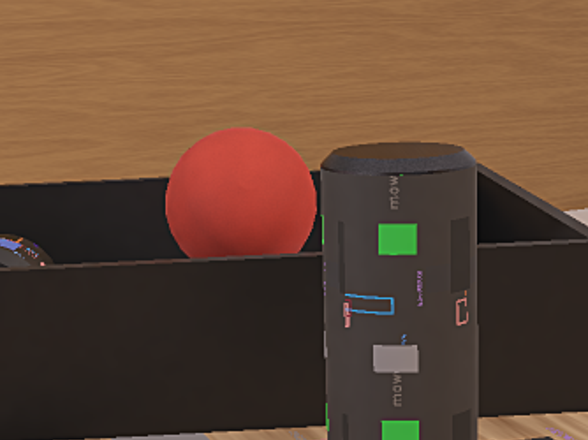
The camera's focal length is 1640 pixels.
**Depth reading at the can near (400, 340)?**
54.8 cm

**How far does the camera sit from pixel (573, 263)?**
70.5 cm

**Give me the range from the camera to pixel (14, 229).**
92.9 cm

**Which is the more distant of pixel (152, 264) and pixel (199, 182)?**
Pixel (199, 182)

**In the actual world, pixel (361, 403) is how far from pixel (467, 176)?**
8.4 cm

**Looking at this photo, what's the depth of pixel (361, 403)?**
55.6 cm

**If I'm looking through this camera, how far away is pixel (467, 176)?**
55.1 cm

